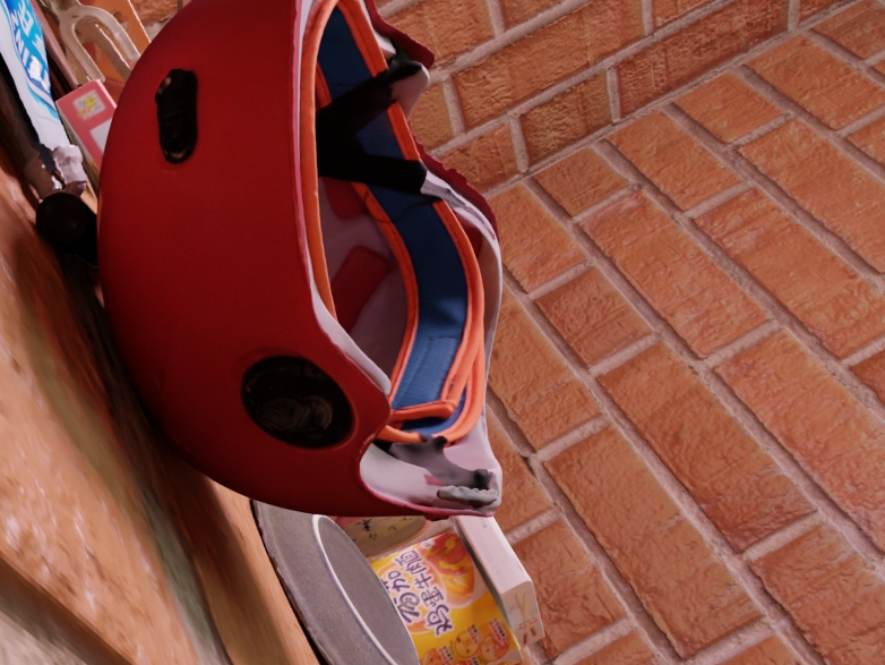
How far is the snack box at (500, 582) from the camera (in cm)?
79.4
